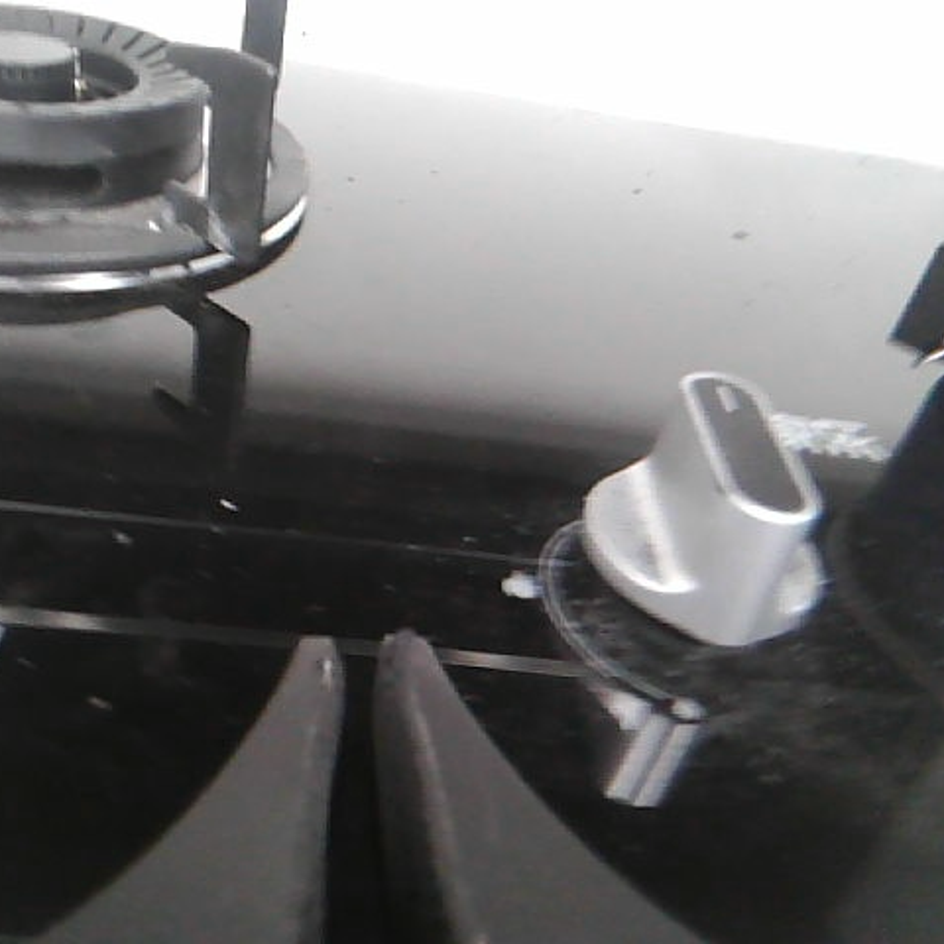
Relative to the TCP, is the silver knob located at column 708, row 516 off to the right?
Yes
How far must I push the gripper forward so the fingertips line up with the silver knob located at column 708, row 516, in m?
0.051 m.
